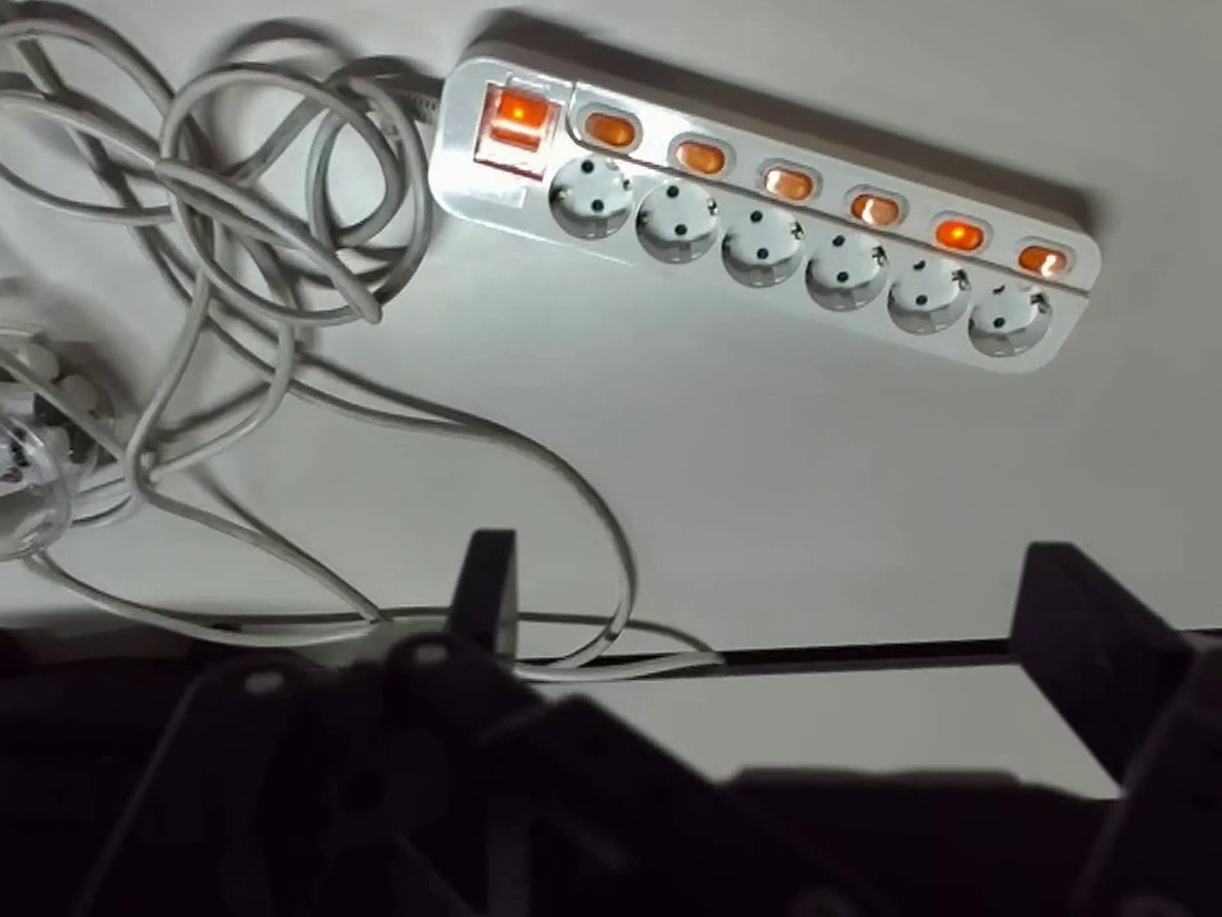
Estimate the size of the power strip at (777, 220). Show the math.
Real span ≈ 31.5 cm
Edge pixels: (439, 119), (1083, 312)
Span in the image = √((1083 − 439)² + (312 − 119)²) = 672 px
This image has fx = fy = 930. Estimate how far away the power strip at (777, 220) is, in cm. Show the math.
Depth = focal length × real span ÷ span in the image = 930 × 31.5 ÷ 672 = 43.6 cm
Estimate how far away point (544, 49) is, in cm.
43.1
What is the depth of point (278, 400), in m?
0.51
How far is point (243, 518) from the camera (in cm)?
59.7
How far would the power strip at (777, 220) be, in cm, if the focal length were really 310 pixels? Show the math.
Depth = focal length × real span ÷ span in the image = 310 × 31.5 ÷ 672 = 14.5 cm
